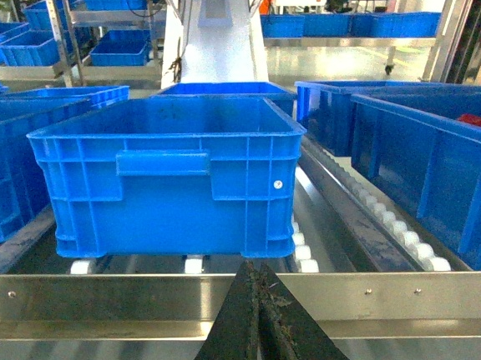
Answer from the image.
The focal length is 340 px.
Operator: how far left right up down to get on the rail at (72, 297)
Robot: left 18 centimetres and down 21 centimetres
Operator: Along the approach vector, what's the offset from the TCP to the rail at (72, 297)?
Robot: 19 centimetres
